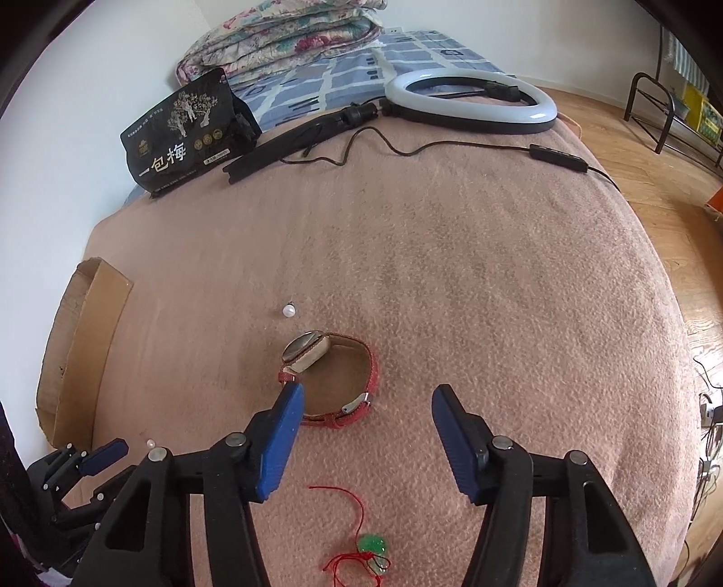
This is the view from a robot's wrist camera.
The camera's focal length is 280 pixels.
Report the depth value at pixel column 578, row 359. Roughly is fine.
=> The camera is 14 centimetres from pixel column 578, row 359.
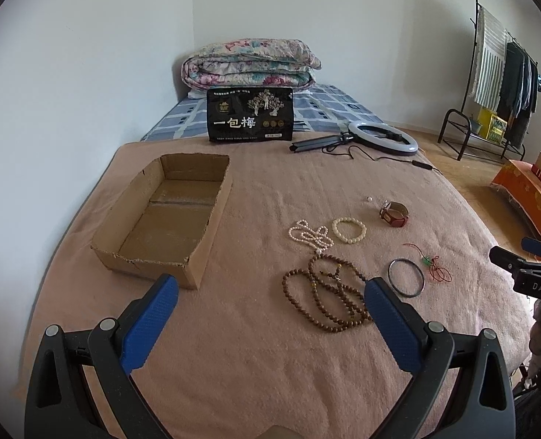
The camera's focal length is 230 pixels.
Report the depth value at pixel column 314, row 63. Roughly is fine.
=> The camera is 98 centimetres from pixel column 314, row 63.
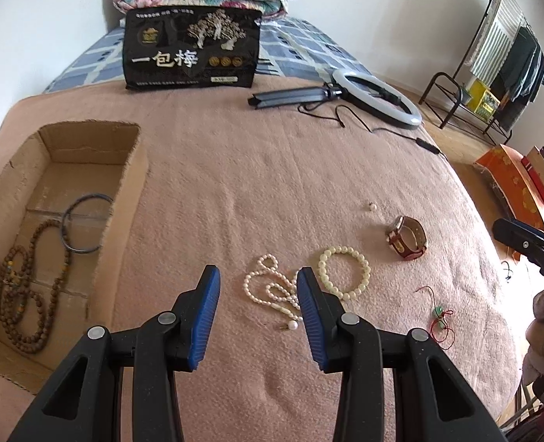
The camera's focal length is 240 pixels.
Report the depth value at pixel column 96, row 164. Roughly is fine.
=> The camera is 23 centimetres from pixel column 96, row 164.
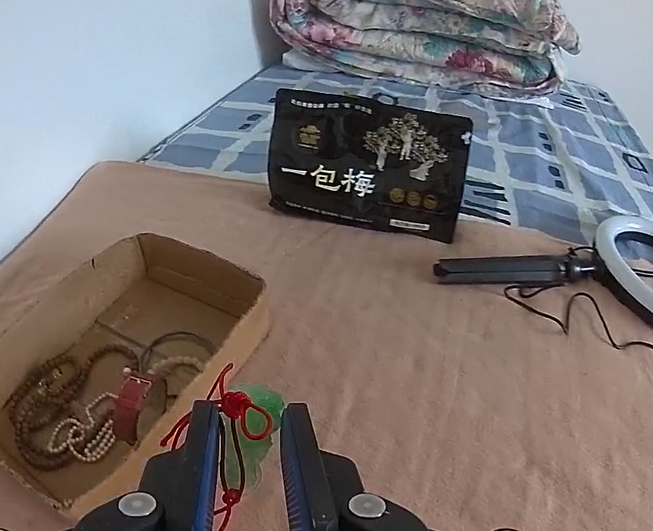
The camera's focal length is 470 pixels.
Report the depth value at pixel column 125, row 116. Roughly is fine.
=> The camera is 71 centimetres from pixel column 125, row 116.
